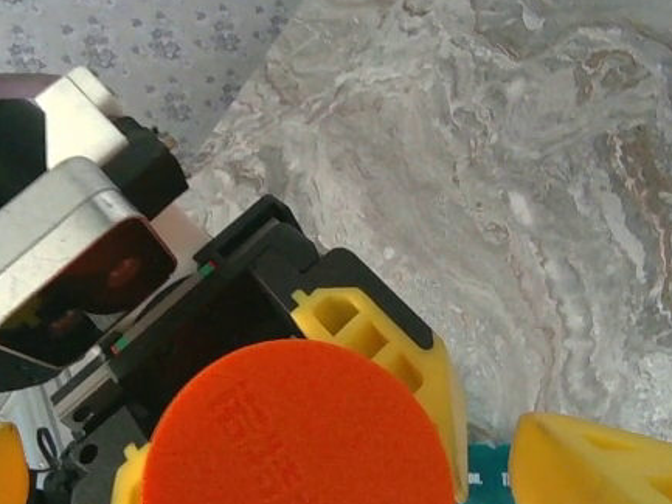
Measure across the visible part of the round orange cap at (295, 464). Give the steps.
Actual span: about 4.8 cm
Opposite edges: (143, 464), (449, 464)
Span in pixels = 449 - 143 = 306 px
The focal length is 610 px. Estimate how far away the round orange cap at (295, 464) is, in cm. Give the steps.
Depth = focal length * actual span / span in pixels = 610 * 4.8 / 306 = 9.6 cm
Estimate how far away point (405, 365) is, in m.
0.16
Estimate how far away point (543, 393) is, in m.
0.39
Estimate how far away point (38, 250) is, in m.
0.13
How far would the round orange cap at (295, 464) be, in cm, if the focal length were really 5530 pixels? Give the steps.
Depth = focal length * actual span / span in pixels = 5530 * 4.8 / 306 = 86.7 cm
